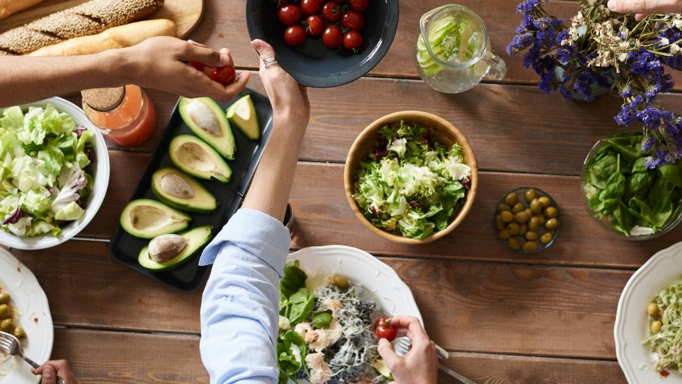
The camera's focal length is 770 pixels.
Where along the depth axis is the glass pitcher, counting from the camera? 1104 mm
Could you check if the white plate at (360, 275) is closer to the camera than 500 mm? no
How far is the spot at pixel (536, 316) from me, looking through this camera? 1179 mm
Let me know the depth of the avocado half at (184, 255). 1148 mm
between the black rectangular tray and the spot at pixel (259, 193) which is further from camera the black rectangular tray
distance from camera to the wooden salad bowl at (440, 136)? 1142 mm
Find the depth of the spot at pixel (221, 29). 1206 mm
